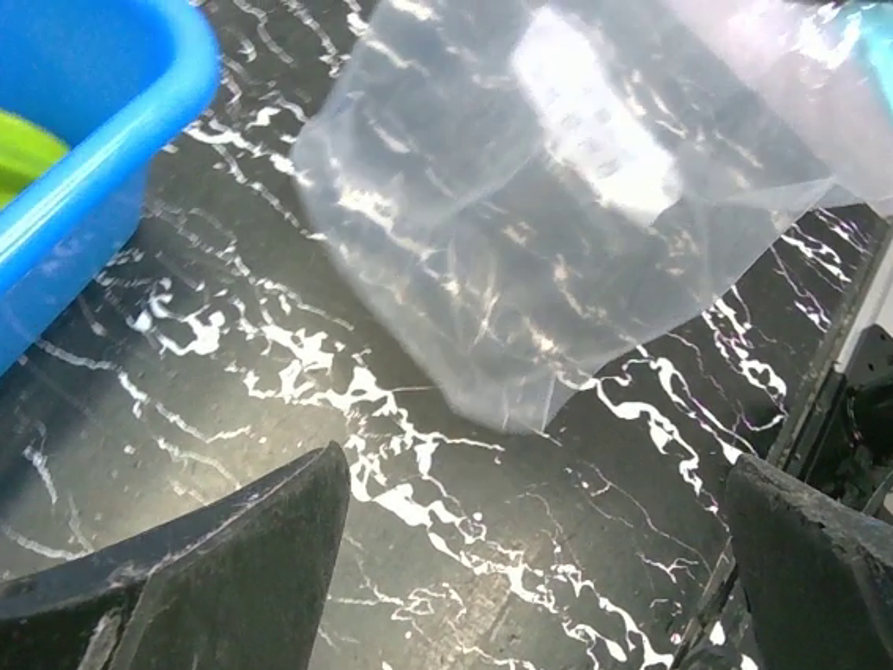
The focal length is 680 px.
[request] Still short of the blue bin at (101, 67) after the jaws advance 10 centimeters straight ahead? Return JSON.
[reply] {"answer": true}
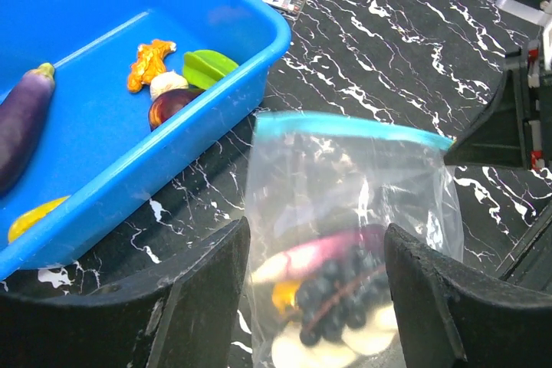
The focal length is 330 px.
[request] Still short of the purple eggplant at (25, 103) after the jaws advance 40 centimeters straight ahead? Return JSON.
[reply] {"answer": false}
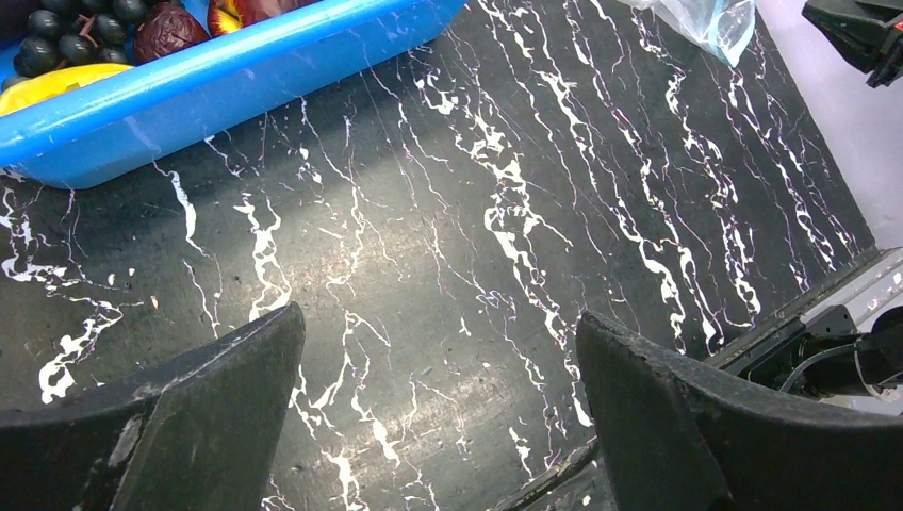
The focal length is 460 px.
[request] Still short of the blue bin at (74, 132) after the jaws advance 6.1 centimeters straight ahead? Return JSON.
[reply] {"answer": true}
